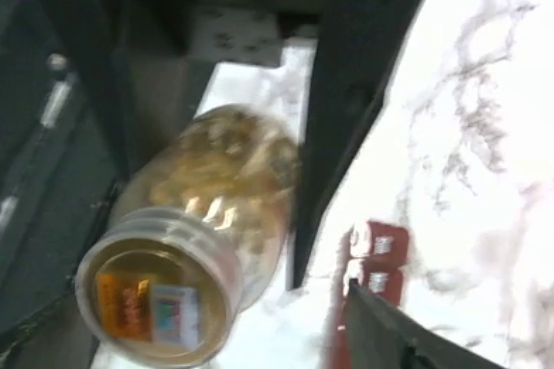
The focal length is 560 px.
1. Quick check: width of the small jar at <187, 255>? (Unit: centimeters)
4.8 centimeters
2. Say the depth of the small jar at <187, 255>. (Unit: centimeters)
12.4 centimeters
